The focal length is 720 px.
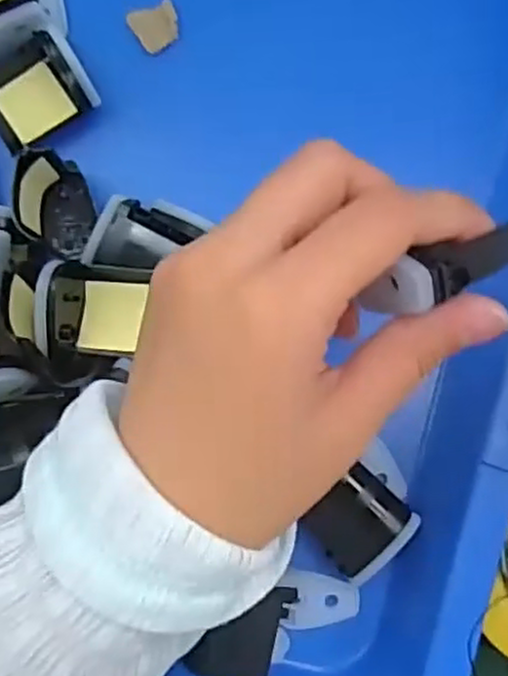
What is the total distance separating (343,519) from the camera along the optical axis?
26.8 centimetres

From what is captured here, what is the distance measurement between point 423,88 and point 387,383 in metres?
0.181

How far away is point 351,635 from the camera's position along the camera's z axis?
0.896 ft

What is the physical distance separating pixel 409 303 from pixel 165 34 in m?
0.179

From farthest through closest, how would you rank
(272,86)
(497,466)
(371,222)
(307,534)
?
(272,86) → (307,534) → (497,466) → (371,222)

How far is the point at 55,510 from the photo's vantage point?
185 mm

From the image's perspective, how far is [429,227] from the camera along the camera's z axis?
0.173m

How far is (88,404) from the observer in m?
0.197

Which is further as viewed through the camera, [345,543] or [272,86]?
[272,86]

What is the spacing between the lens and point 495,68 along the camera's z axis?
295 millimetres

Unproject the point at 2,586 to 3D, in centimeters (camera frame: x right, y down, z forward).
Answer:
(-6.5, 6.5, 18.6)

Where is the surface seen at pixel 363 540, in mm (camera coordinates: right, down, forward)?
(41, 76, 266)

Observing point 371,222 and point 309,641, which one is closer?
point 371,222

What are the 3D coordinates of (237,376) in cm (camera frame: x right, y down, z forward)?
(-0.4, 0.9, 16.0)

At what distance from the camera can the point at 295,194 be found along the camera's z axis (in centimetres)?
17.3

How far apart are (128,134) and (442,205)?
0.547 feet

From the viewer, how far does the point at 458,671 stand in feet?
0.805

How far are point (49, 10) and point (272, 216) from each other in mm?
174

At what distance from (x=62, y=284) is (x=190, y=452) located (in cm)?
11.0

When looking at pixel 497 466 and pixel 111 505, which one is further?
pixel 497 466

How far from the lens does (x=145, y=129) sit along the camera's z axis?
304 mm

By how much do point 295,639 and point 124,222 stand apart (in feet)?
0.565

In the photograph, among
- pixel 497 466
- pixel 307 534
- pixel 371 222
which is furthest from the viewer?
pixel 307 534
